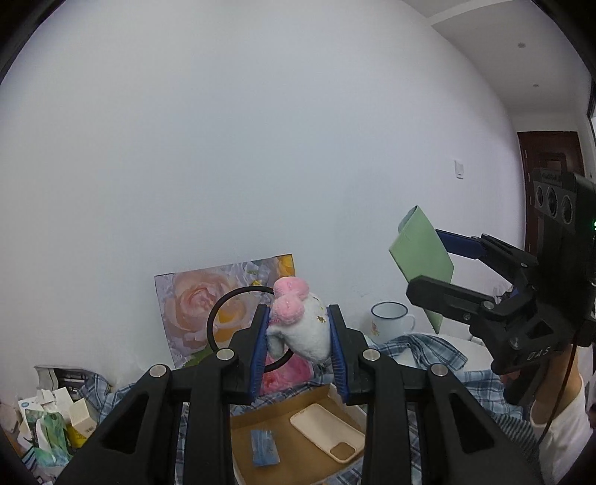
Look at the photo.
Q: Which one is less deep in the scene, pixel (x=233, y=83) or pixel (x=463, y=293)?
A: pixel (x=463, y=293)
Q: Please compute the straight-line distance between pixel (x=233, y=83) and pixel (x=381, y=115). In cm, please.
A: 48.6
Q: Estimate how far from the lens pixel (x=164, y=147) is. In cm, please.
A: 39.5
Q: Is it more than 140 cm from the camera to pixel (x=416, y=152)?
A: No
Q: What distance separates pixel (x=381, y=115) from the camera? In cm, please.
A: 63.8
